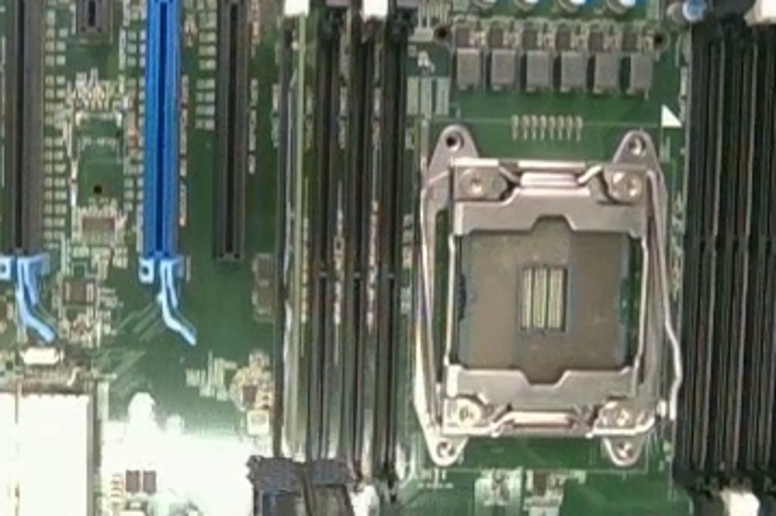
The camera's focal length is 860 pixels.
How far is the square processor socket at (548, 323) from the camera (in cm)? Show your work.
Real size ≈ 8.3 cm
Endpoints: (546, 434), (551, 161)
Apparent size = √((551 - 546)² + (434 - 161)²) = 273 px
Depth = focal length · real size / apparent size = 860 · 8.3 / 273 = 26.1 cm
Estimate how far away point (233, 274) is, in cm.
26.0
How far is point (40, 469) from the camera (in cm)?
25.2
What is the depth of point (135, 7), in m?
0.26
